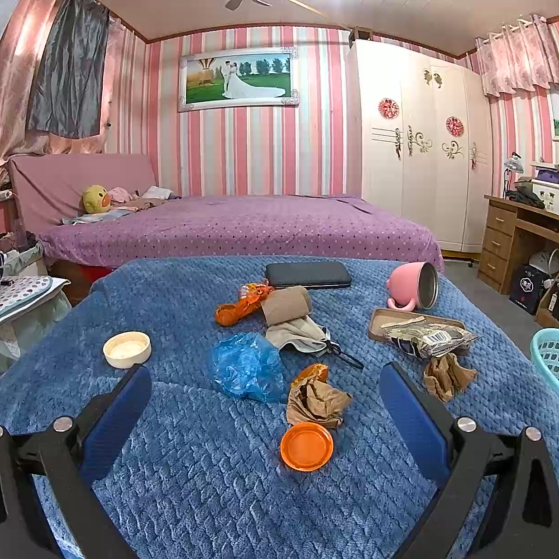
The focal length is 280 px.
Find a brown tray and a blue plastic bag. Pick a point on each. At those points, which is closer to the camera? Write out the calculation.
Brown tray: pixel (380, 315), depth ~ 39.5 cm
Blue plastic bag: pixel (245, 364), depth ~ 24.0 cm
Depths: 24.0 < 39.5
Closer to the camera: blue plastic bag
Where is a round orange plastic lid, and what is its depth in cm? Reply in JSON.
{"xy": [308, 446], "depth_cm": 19.0}
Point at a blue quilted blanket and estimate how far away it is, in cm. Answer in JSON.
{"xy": [199, 491], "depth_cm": 16.3}
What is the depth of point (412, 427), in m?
0.079
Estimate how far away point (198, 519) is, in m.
0.141
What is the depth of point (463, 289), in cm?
173.3
